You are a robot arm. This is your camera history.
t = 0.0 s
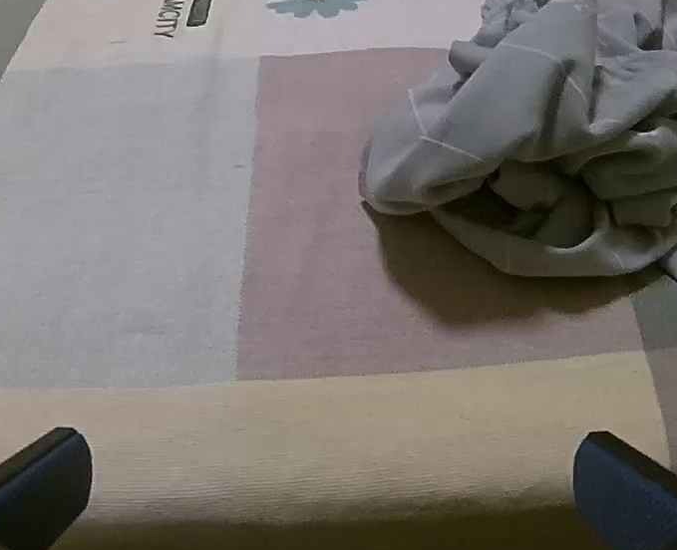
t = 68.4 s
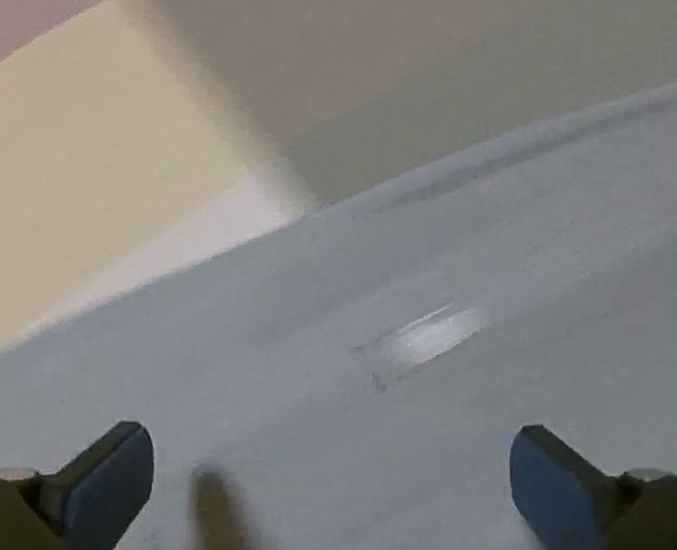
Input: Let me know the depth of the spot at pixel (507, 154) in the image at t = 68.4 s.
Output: 21.6 cm, roughly.
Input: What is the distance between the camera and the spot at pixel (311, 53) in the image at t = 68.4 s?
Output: I'd estimate 24.8 cm.
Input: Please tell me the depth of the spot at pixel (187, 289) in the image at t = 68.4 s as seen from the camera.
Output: About 20.3 cm from the camera.
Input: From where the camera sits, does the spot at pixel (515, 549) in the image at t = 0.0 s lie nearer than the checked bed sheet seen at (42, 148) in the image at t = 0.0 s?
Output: Yes.
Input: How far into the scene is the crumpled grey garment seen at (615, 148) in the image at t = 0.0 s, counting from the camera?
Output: The depth is 26.6 cm.
